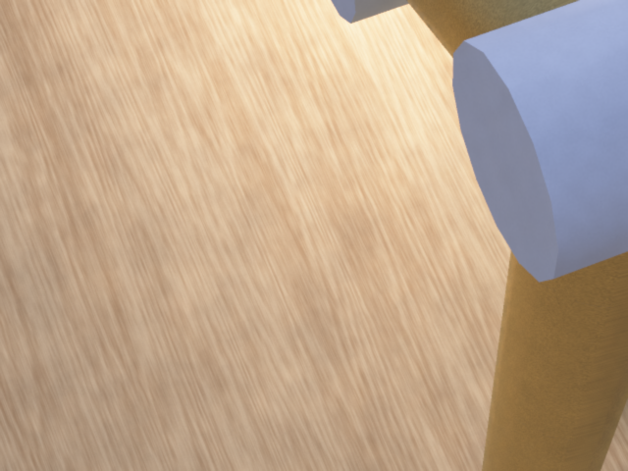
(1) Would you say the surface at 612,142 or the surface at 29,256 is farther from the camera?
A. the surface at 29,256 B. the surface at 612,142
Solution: A. the surface at 29,256
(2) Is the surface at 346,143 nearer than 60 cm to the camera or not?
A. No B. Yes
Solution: A. No
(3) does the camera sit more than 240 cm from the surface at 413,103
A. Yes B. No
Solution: B. No
